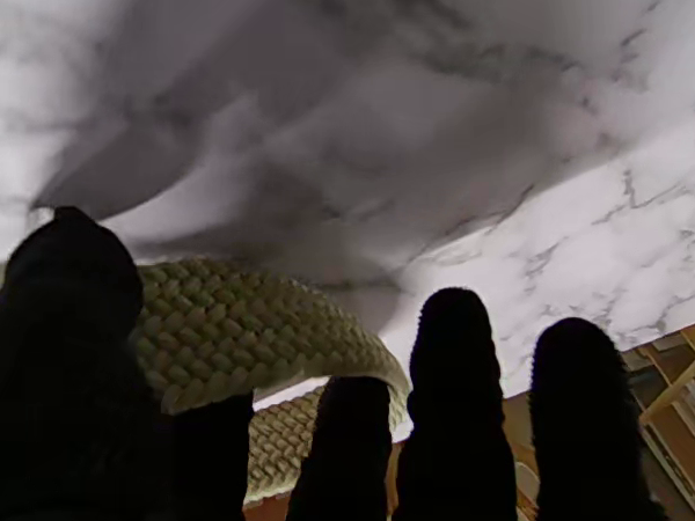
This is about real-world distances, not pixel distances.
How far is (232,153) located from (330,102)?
0.82 inches

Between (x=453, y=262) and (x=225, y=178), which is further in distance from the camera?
(x=453, y=262)

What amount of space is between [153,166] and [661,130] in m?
0.124

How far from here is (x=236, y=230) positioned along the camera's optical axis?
0.456 feet

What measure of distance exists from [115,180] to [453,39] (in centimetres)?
6.6

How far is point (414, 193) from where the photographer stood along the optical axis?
0.150 metres

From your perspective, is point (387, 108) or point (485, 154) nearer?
point (387, 108)

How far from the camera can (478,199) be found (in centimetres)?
16.1

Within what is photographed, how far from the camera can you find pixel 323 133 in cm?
12.2

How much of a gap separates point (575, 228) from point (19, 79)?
15.6 cm

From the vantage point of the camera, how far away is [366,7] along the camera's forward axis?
101 millimetres

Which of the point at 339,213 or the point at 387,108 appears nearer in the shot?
the point at 387,108

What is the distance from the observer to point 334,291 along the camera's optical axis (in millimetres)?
177

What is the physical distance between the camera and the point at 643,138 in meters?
0.162

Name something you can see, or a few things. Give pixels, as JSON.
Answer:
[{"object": "belt", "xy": [231, 332]}]

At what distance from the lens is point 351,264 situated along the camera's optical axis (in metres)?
0.168

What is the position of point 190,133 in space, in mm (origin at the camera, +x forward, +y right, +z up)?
(111, -28, 23)

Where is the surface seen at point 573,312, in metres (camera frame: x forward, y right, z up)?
(0.255, 0.088, -0.020)
